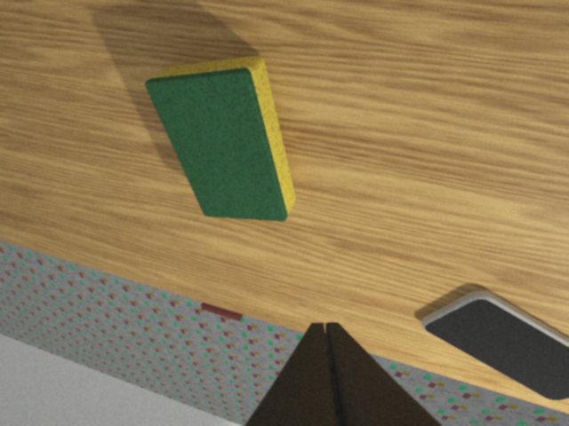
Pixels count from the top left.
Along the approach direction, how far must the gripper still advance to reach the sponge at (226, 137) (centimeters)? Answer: about 12.5 centimeters
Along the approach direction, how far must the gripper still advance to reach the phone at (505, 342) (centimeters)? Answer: about 12.8 centimeters
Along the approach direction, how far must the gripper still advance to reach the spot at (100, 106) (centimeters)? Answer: about 18.6 centimeters
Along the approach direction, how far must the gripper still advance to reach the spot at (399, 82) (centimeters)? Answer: about 11.2 centimeters
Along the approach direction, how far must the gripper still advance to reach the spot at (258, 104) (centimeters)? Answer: about 11.5 centimeters
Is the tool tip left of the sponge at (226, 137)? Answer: nope
